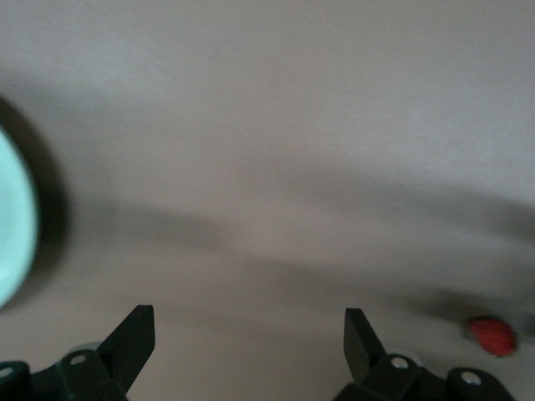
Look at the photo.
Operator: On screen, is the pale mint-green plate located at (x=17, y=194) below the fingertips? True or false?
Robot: False
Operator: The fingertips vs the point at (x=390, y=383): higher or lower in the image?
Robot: Higher
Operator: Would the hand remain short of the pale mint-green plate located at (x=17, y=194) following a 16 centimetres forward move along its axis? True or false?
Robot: False
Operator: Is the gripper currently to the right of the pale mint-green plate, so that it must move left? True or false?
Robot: True
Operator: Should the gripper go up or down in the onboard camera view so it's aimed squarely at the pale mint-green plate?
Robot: Up
